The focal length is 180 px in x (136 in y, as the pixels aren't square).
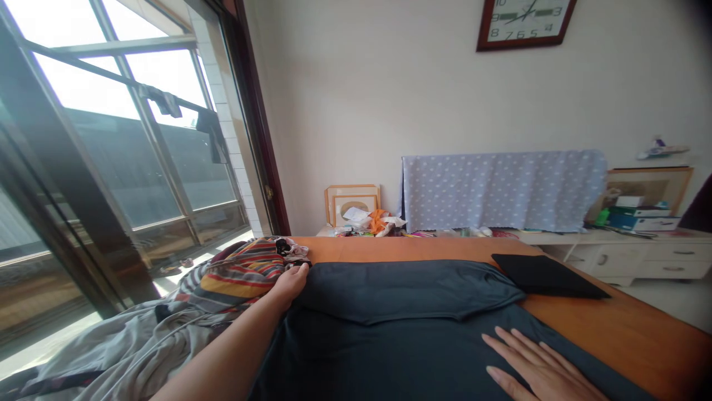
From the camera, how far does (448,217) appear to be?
1.361 m

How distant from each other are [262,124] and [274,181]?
1.617 feet

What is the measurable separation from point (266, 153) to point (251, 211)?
62.2cm

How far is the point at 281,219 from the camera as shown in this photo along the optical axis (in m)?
1.465

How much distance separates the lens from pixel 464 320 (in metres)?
0.368

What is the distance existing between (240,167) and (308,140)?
0.608 m

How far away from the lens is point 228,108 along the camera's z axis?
113.7 cm

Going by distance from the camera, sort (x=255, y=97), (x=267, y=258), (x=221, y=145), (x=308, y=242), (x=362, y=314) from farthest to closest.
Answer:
1. (x=221, y=145)
2. (x=255, y=97)
3. (x=308, y=242)
4. (x=267, y=258)
5. (x=362, y=314)

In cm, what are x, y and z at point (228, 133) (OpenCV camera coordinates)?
(-88.0, -65.0, 121.2)

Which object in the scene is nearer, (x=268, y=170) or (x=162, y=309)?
(x=162, y=309)

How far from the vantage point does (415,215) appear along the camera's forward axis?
1348 millimetres

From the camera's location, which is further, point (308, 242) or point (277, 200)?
point (277, 200)

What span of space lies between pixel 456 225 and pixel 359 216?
76.8cm

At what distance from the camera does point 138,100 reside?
162.1cm

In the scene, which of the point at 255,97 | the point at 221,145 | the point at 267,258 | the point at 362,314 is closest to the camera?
the point at 362,314

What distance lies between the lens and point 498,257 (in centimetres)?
59.6

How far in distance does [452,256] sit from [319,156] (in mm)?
1386

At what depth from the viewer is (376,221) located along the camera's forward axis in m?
1.331

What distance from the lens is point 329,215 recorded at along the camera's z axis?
164.6cm

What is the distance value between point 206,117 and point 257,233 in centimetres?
175.2

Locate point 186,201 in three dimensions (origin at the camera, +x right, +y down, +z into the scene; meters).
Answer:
(-2.267, -0.082, 2.354)

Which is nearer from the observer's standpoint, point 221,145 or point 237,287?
point 237,287

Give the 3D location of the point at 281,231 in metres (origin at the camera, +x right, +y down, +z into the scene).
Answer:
(-0.646, 0.287, 1.505)
